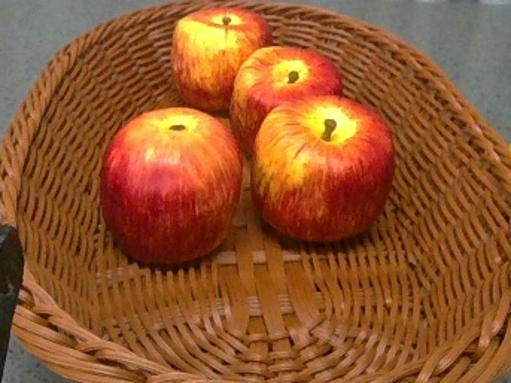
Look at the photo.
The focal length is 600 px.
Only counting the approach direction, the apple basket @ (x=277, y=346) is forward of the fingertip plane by nine centimetres.
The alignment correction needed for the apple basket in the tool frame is two centimetres to the right and fourteen centimetres down.
